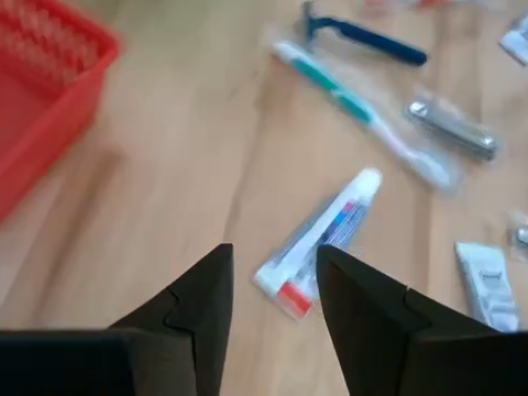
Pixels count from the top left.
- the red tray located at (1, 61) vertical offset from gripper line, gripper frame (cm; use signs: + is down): -6
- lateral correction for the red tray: left
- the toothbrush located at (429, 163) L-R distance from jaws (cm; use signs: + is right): 12
